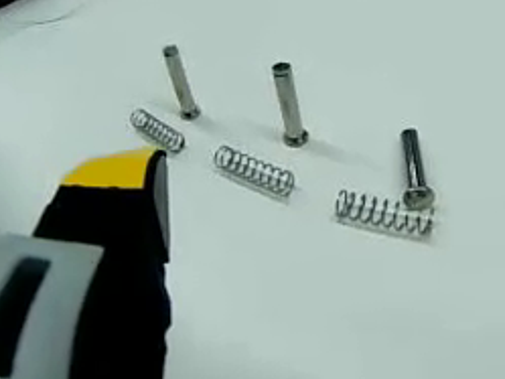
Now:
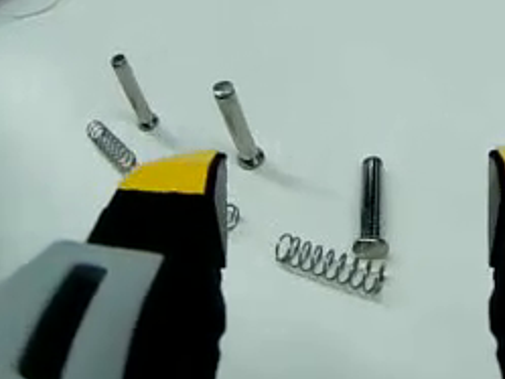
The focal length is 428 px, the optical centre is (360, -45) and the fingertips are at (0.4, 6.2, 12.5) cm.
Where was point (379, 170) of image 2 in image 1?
[416, 141]
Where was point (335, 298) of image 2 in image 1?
[389, 243]
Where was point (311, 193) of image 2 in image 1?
[356, 164]
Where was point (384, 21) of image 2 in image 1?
[402, 30]
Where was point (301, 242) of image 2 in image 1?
[357, 196]
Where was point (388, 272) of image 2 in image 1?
[436, 219]
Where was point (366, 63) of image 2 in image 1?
[391, 63]
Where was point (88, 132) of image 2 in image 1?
[132, 121]
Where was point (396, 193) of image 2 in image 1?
[433, 160]
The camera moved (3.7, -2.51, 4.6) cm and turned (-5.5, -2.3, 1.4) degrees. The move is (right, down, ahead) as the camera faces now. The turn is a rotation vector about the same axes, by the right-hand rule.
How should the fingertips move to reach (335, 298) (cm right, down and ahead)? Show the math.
Match in image 1: (389, 243)
Lens distortion: too large to triangulate
Depth by eye ≈ 14.3 cm
Right of the camera ≈ -1.1 cm
Down from the camera ≈ 15.1 cm
From the fingertips = (right, down, depth) - fingertips = (-1.1, 15.1, 14.3) - (0.4, 6.2, 12.5) = (-1.5, 8.9, 1.8) cm
Would the fingertips close on that exact spot? no
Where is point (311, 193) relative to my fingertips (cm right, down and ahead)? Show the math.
Match in image 1: (356, 164)
Lens distortion: too large to triangulate
Depth by eye ≈ 20.3 cm
Right of the camera ≈ -2.6 cm
Down from the camera ≈ 12.8 cm
From the fingertips = (right, down, depth) - fingertips = (-2.6, 12.8, 20.3) - (0.4, 6.2, 12.5) = (-3.0, 6.6, 7.8) cm
Would the fingertips close on that exact spot? no
